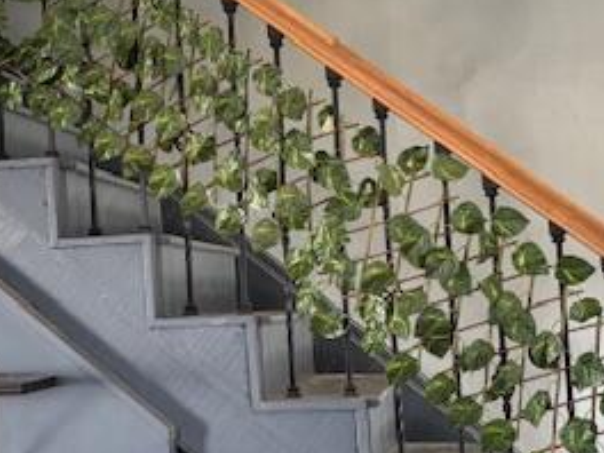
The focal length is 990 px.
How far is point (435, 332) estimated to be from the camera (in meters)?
2.37

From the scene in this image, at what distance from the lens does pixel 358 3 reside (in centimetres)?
353

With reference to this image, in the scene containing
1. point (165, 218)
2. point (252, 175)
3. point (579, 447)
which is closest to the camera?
point (579, 447)

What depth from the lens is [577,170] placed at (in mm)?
3402

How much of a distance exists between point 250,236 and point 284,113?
0.33m

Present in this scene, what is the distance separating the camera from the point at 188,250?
2515 millimetres

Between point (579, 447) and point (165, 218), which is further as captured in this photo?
point (165, 218)

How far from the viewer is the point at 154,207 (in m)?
3.04

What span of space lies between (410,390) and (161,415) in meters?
1.12

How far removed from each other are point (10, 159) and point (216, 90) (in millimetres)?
605

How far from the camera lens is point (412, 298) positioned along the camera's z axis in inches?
93.8

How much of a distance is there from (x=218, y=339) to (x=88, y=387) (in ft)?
1.14

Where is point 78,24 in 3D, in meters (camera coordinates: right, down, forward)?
(-0.60, -0.55, 2.61)

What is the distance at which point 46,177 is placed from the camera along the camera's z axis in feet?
8.18

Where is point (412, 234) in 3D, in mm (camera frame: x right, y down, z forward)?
(254, 18, 2341)

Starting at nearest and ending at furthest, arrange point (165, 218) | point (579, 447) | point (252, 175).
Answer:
point (579, 447) → point (252, 175) → point (165, 218)

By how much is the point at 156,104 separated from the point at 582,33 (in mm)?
1595

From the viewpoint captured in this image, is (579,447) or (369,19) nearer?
(579,447)

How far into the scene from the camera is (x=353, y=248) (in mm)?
3482

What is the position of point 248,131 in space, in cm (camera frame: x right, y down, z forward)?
(-14, -24, 250)

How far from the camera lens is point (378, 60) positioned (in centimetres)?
351

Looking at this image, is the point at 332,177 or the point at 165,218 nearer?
the point at 332,177

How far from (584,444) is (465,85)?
5.07ft
